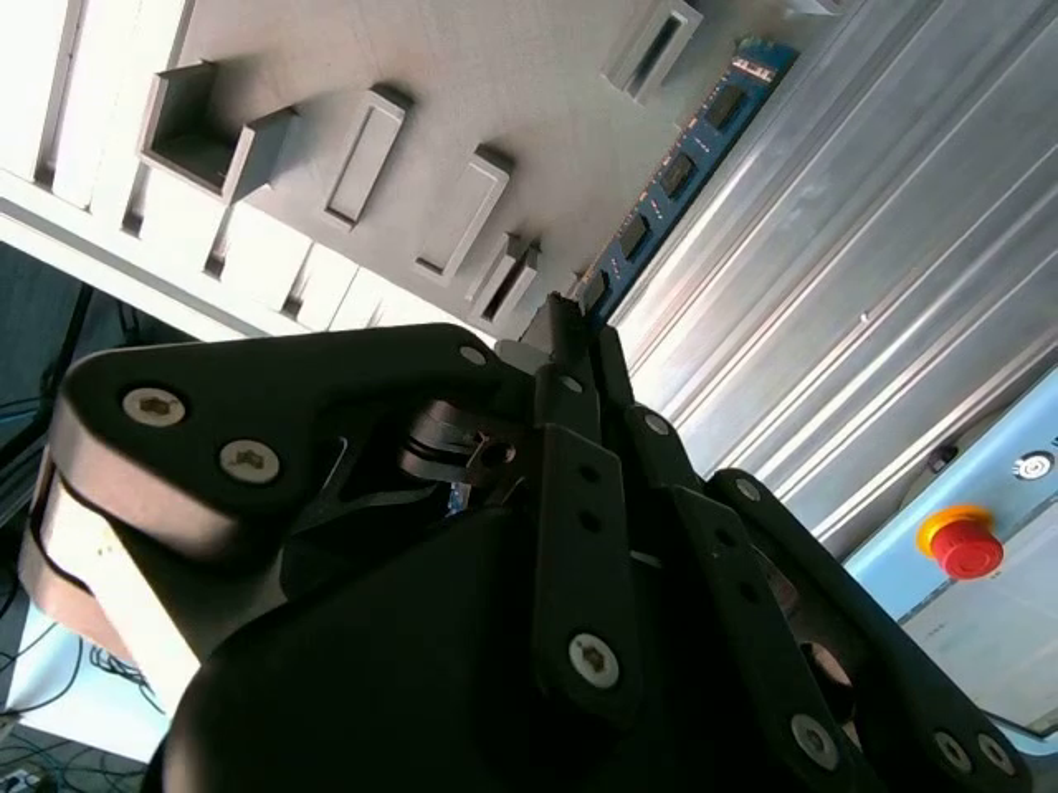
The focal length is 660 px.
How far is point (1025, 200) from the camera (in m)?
0.279
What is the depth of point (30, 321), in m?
1.252
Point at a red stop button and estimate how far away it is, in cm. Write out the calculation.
Location: (961, 542)
Edges: (946, 507), (970, 578)
Size in the image = sqrt((970 - 946)**2 + (578 - 507)**2) = 75 px
Physical size ~ 3.5 cm
Depth = focal length * physical size / size in the image = 660 * 3.5 / 75 = 30.8 cm
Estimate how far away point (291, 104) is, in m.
0.264
